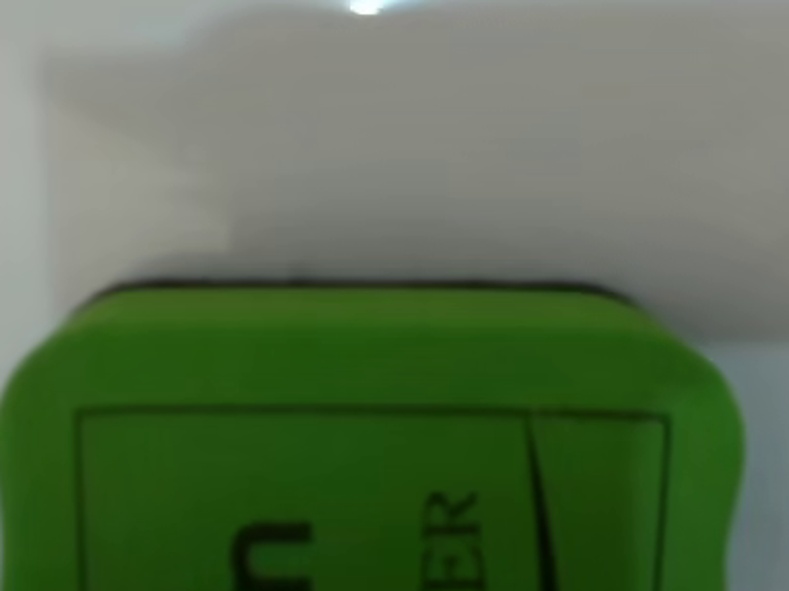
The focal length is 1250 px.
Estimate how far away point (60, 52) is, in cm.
10.8
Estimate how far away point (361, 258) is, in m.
0.114
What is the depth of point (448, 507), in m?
0.094
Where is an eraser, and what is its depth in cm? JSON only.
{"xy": [369, 557], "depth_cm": 9.5}
